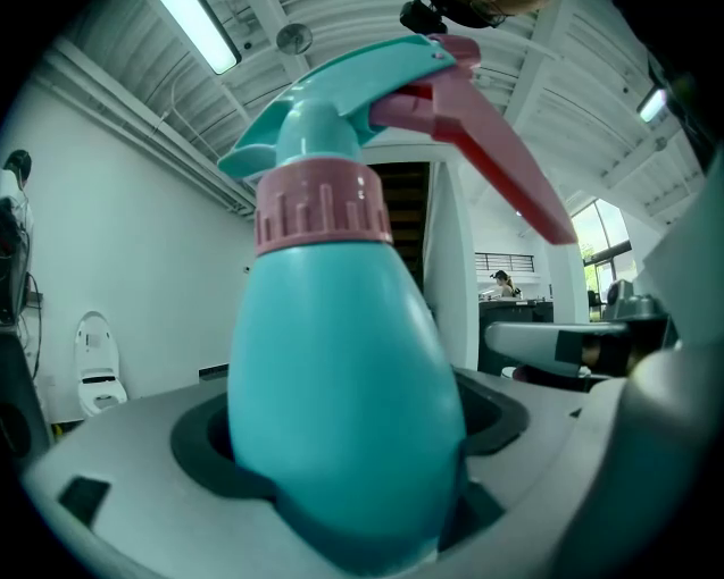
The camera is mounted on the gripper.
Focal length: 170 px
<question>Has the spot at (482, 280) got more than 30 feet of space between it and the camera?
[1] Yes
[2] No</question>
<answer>[2]</answer>
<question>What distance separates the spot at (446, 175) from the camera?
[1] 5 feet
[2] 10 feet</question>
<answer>[1]</answer>
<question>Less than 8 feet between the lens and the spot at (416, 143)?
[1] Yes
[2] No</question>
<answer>[1]</answer>
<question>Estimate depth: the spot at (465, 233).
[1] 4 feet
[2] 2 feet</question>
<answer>[1]</answer>
